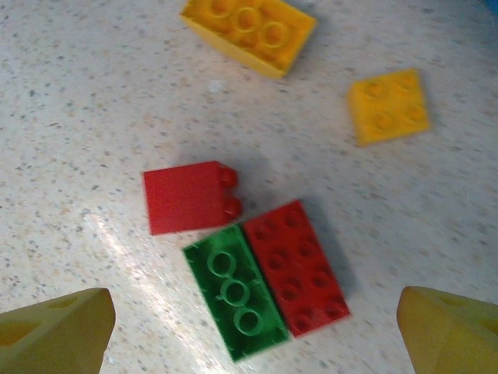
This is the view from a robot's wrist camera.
The lateral correction needed for the smaller red brick seen at 191,196 is to the left.
Projected onto the approach axis, the distance from the fingertips to the long red brick seen at 296,265 comes to 5.2 centimeters.
To touch the small orange square, the robot must shift its gripper 6.6 centimeters right, 4.4 centimeters up and 8.3 centimeters forward.
Along the gripper's pointing direction, the long orange brick seen at 249,31 lies ahead of the fingertips by 10.5 centimeters.
Projected onto the approach axis, the distance from the fingertips to the green brick seen at 233,300 comes to 4.5 centimeters.
Relative to the jaws, the side-to-side position of the long orange brick seen at 249,31 is 0.2 centimeters left.
